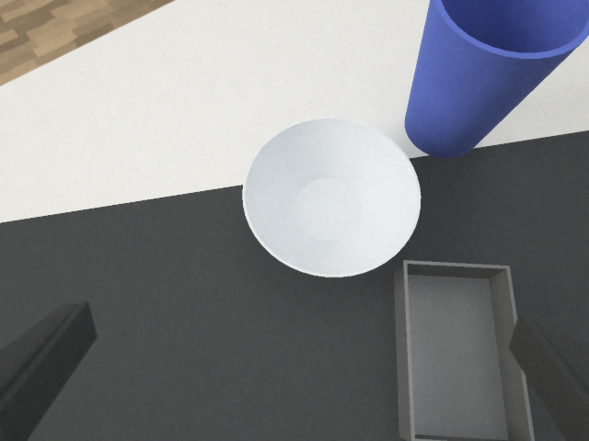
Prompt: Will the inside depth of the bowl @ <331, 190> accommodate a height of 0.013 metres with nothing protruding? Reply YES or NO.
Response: YES

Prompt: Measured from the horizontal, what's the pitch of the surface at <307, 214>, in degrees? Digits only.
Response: 0

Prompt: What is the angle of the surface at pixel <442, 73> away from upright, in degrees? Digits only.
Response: 6

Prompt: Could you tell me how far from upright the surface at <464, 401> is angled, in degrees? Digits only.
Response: 90

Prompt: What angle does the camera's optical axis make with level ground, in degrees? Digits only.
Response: 68

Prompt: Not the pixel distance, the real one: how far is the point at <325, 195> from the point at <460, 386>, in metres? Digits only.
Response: 0.122

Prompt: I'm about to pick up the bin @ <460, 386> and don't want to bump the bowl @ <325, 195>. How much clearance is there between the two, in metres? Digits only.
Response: 0.006

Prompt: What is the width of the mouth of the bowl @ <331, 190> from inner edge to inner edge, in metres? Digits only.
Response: 0.091

